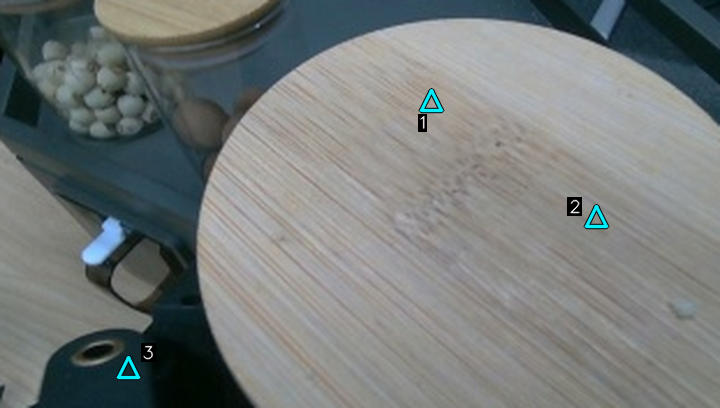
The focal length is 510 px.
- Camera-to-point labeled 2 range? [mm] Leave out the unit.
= 67
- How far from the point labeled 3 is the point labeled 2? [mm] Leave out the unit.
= 67
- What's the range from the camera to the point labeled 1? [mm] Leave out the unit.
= 81
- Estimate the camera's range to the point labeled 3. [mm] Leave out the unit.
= 70
